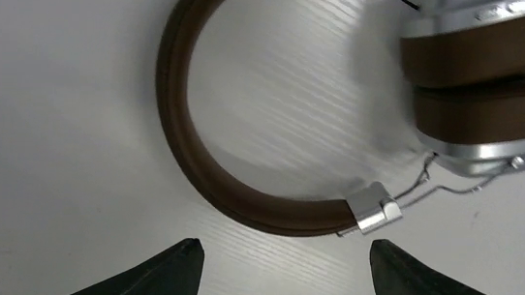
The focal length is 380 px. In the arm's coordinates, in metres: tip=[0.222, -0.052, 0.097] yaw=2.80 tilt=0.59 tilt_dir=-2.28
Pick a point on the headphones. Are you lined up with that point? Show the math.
Headphones: at (491, 116)
Spot straight below the gripper: (257, 187)
Error right in the image ≈ 0.103 m
Error up in the image ≈ 0.044 m
Image right, in the arm's axes = (cos(yaw), sin(yaw)) = (cos(2.80), sin(2.80)) = (-0.942, 0.335)
Image up, in the arm's axes = (-sin(yaw), cos(yaw)) = (-0.335, -0.942)
Move = error right · image right + error up · image up = 0.103 · (-0.942, 0.335) + 0.044 · (-0.335, -0.942) = (-0.112, -0.007) m
Target = tip + move = (0.222, -0.052) + (-0.112, -0.007) = (0.110, -0.059) m
Length of the move = √((-0.112)² + (-0.007)²) = 0.112 m
Lined up (within 0.02 m)? 0.112 ≥ 0.02, so no
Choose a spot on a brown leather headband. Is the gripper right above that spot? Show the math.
Brown leather headband: at (264, 213)
Spot straight below the gripper: (257, 187)
Error right in the image ≈ 0.001 m
Error up in the image ≈ -0.010 m
Image right, in the arm's axes = (cos(yaw), sin(yaw)) = (cos(2.80), sin(2.80)) = (-0.942, 0.335)
Image up, in the arm's axes = (-sin(yaw), cos(yaw)) = (-0.335, -0.942)
Move = error right · image right + error up · image up = 0.001 · (-0.942, 0.335) + (-0.010) · (-0.335, -0.942) = (0.002, 0.010) m
Target = tip + move = (0.222, -0.052) + (0.002, 0.010) = (0.224, -0.042) m
Length of the move = √(0.002² + 0.010²) = 0.010 m
Lined up (within 0.02 m)? 0.010 < 0.02, so yes
